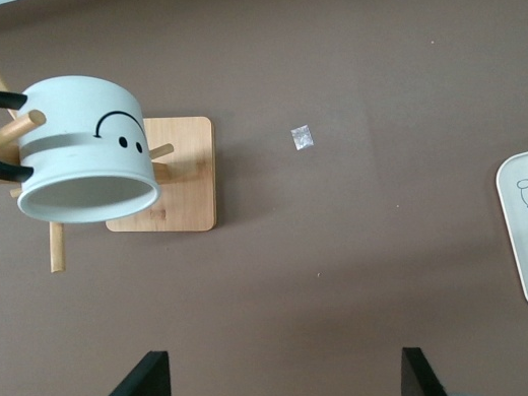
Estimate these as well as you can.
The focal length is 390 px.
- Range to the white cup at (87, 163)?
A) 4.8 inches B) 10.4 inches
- B) 10.4 inches
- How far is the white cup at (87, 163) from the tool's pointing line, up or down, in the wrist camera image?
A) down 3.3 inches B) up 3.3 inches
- B) up 3.3 inches
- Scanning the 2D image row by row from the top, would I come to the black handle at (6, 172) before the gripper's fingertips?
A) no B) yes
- B) yes
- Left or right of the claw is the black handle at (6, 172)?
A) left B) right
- A) left
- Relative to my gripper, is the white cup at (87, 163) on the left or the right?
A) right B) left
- B) left
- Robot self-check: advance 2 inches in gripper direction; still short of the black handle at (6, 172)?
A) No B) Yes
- B) Yes
